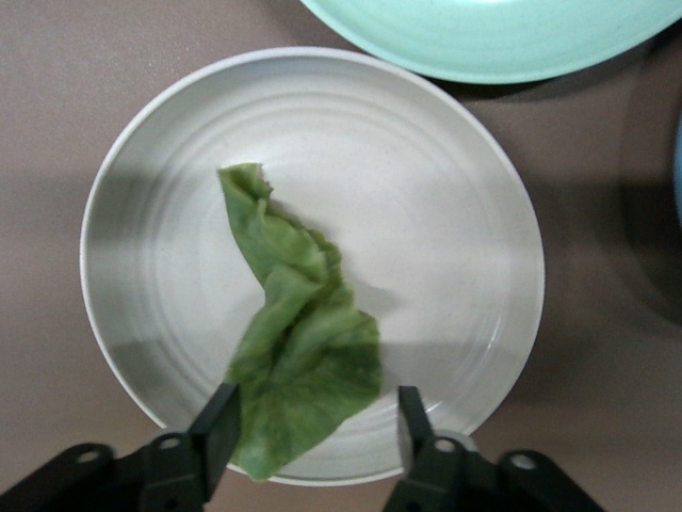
1. does the pale beige plate at column 478, row 213 sit further than 30 centimeters away from the lens
Answer yes or no.
no
2. For the log: distance between point column 554, row 132 and point column 528, row 461, in cm?
13.2 centimeters
3. Order the mint-green plate at column 501, row 32 and point column 334, row 411 by distance to the camera: which is closest?
the mint-green plate at column 501, row 32
4. Point to the lettuce, then give the depth in cm.
column 293, row 362, 18.0 centimeters
